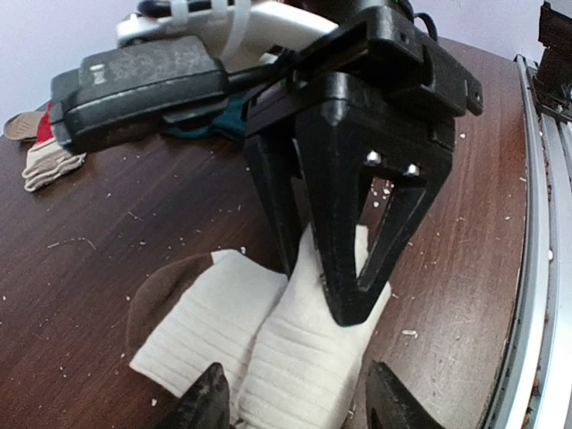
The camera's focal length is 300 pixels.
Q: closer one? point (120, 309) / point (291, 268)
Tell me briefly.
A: That would be point (291, 268).
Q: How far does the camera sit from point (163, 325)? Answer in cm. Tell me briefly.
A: Point (163, 325) sits about 11.9 cm away.
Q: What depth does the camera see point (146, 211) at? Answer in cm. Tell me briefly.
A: Around 19.6 cm.
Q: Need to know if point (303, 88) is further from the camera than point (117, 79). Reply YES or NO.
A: YES
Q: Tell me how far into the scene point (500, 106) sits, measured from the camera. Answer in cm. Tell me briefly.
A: Point (500, 106) sits about 28.1 cm away.
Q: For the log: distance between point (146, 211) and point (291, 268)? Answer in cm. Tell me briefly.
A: Close to 12.8 cm.
